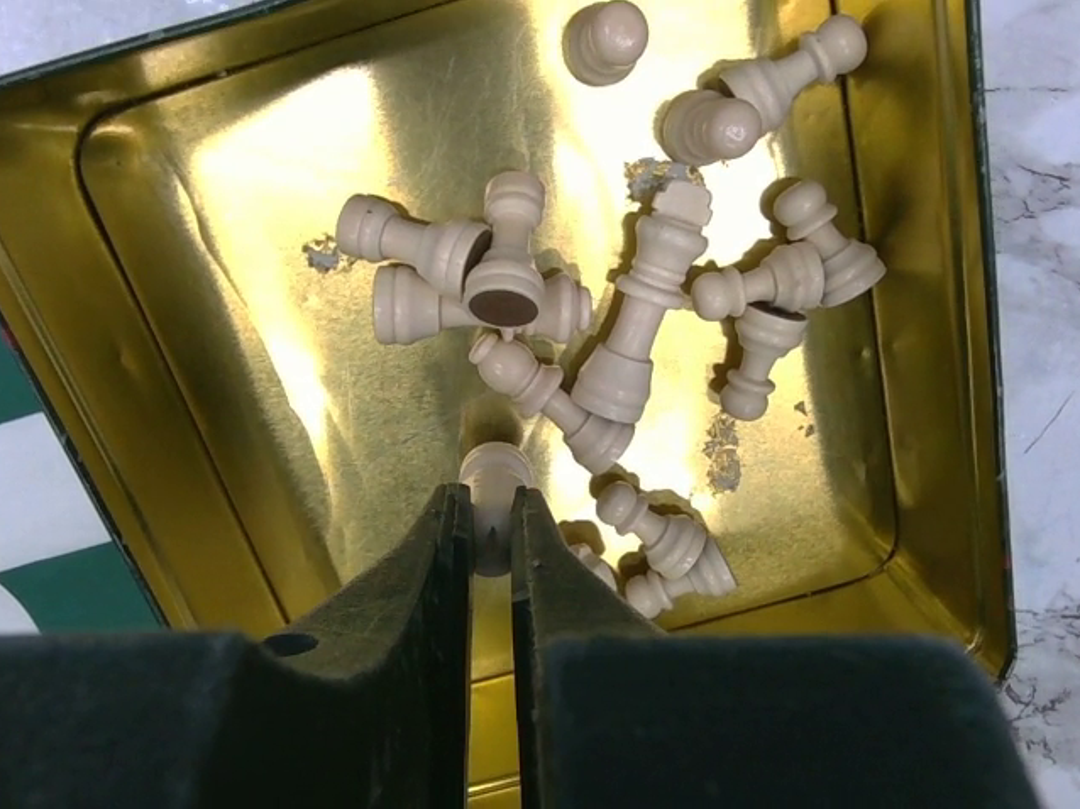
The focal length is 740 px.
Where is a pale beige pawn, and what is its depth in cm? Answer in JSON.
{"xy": [803, 209], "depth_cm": 16.2}
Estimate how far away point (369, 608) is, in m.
0.084
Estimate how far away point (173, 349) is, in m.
0.174
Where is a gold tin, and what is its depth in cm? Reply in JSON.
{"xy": [139, 173], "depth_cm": 16.3}
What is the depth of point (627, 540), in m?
0.196
